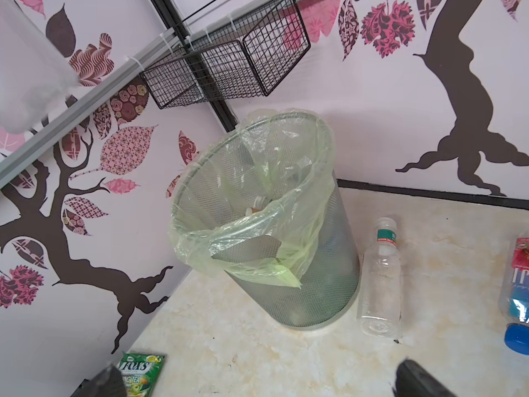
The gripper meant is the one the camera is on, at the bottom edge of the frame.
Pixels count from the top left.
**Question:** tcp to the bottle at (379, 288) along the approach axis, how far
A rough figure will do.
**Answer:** 0.28m

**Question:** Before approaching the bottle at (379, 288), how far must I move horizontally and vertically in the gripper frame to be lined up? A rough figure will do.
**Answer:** right: 0.20m, down: 0.21m

